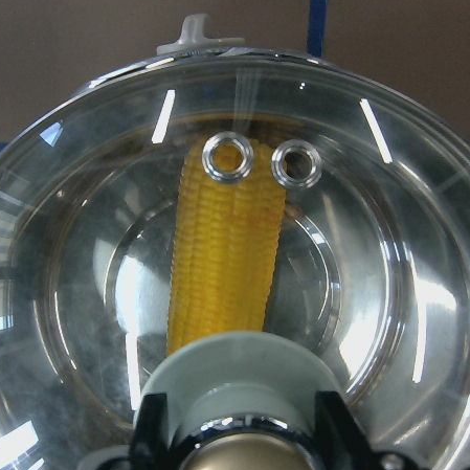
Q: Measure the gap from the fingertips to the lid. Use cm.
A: I estimate 13.0cm.
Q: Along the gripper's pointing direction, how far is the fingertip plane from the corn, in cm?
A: Still 6.6cm.
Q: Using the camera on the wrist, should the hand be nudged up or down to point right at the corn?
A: Looks like up.
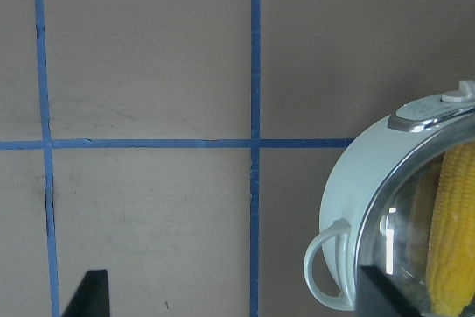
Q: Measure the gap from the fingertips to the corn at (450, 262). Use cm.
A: I estimate 30.0cm.
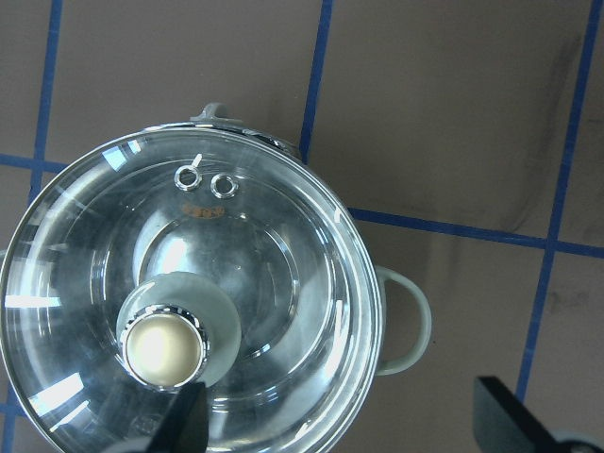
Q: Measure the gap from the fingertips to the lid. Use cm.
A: I estimate 21.8cm.
